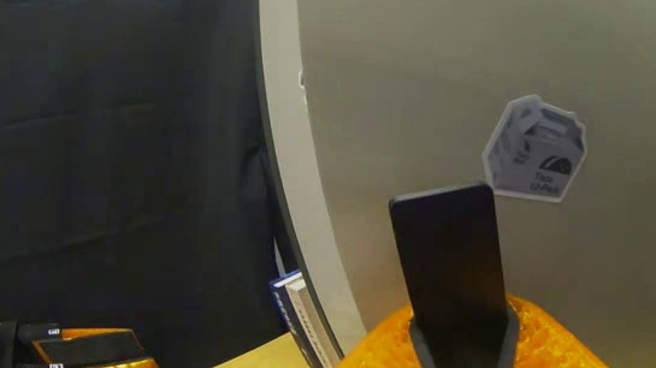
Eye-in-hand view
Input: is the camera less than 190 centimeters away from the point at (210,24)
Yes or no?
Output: yes
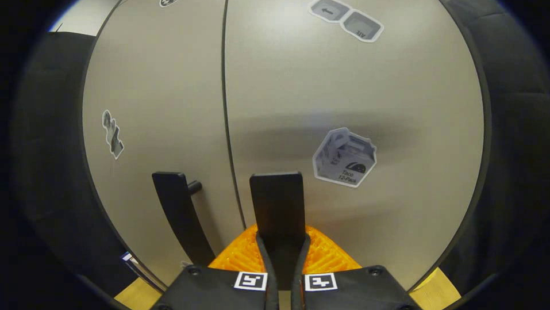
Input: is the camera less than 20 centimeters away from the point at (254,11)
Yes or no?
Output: yes
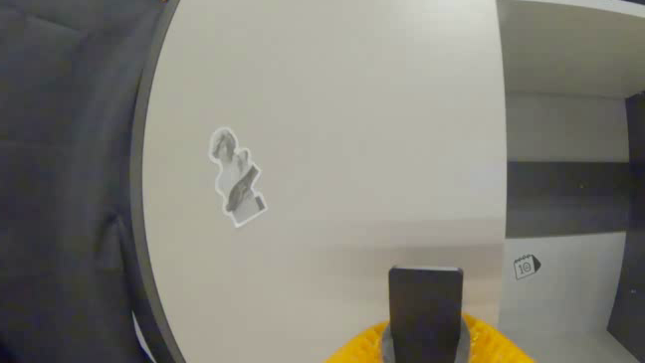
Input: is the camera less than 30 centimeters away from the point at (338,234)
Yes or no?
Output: yes
